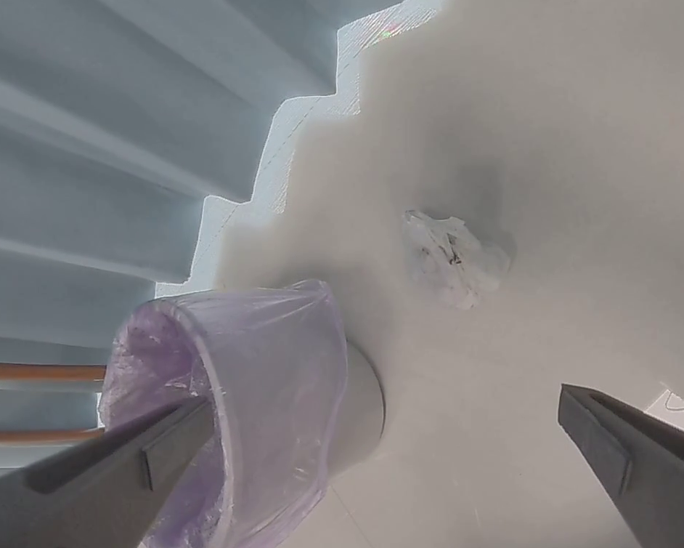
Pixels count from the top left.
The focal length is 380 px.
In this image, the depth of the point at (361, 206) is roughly 0.51 m.
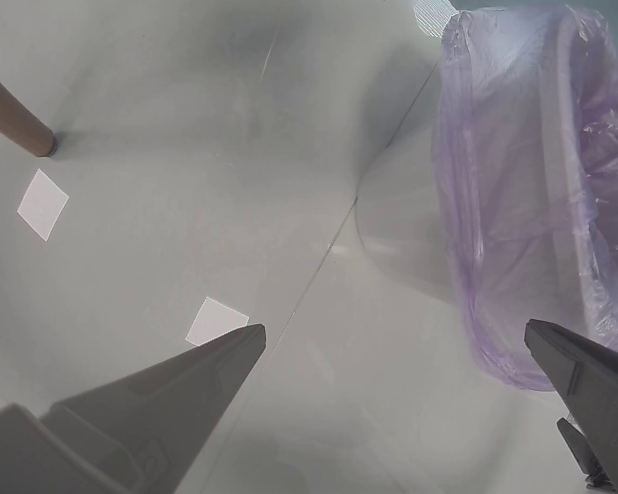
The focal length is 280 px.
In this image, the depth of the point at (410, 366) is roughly 0.36 m.
